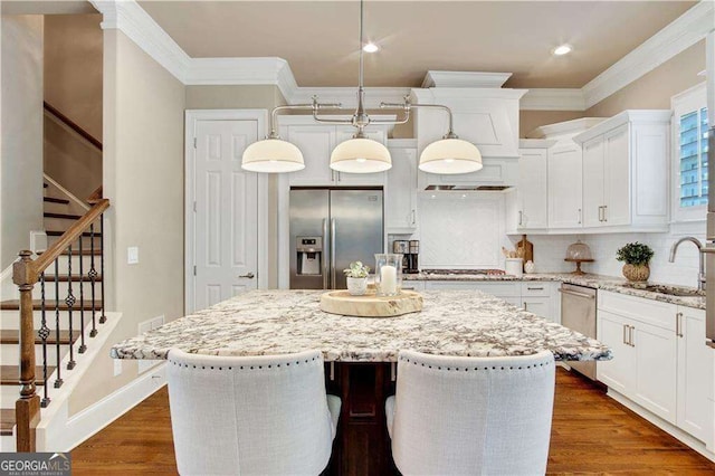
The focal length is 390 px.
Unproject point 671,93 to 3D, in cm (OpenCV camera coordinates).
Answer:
(256, -118, 319)

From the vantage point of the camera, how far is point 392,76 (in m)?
4.04

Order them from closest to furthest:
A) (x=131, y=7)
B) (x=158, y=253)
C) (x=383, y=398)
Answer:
(x=383, y=398) → (x=131, y=7) → (x=158, y=253)

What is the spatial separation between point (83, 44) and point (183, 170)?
5.36 ft

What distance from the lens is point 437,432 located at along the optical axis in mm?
1145

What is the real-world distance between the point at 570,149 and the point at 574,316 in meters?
1.66

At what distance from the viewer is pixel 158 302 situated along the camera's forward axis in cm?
339

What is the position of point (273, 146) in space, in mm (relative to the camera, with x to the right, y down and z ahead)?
(-459, -496, 2139)

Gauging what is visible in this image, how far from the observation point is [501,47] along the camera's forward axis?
3.42 metres

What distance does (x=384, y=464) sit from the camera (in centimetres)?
161

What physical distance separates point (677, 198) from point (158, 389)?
449 centimetres

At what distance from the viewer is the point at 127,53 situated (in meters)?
2.97

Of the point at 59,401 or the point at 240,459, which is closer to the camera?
the point at 240,459

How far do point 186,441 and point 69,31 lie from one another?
4443 millimetres

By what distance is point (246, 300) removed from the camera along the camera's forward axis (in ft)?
7.67

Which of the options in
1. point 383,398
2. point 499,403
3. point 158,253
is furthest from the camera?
point 158,253

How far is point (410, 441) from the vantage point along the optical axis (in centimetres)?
120

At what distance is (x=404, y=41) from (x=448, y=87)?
0.83 m

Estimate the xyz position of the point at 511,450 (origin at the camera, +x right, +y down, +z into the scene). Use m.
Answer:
(0.44, 0.61, 1.13)

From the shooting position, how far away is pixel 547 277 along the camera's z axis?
380 cm

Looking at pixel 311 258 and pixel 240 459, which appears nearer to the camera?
pixel 240 459

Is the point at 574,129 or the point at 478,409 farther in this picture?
the point at 574,129

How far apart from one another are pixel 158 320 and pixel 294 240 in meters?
1.36
